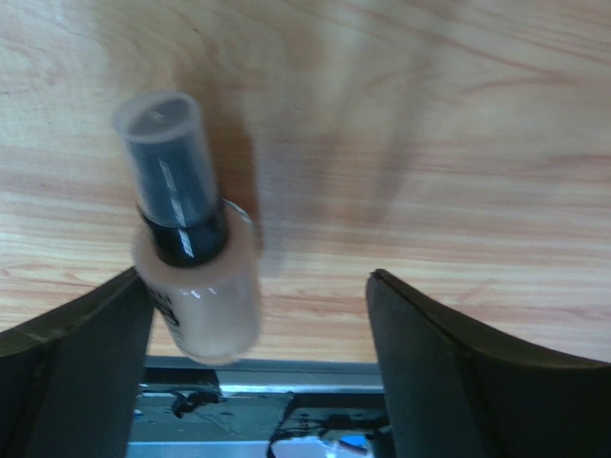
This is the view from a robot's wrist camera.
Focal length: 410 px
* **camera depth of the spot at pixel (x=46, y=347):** 0.07 m.
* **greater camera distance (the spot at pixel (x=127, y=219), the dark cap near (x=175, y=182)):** The spot at pixel (x=127, y=219).
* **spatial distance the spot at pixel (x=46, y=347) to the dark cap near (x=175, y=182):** 0.04 m.
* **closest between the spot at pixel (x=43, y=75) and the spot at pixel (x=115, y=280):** The spot at pixel (x=43, y=75).
